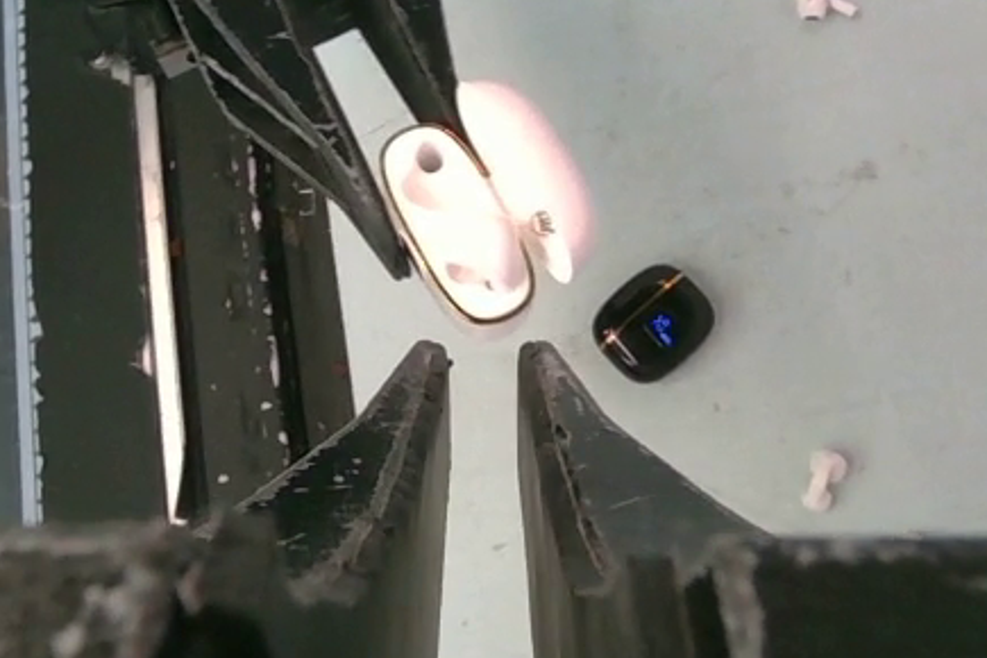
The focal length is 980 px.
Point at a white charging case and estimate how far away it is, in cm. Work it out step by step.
Location: (486, 196)
Edges: (411, 251), (566, 148)
Span in the image = √((566 - 411)² + (251 - 148)²) = 186 px
Real span ≈ 4.3 cm
Depth = focal length · real span / span in the image = 980 · 4.3 / 186 = 22.7 cm
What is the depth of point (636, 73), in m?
0.51
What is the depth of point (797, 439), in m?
0.45
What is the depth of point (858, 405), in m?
0.45
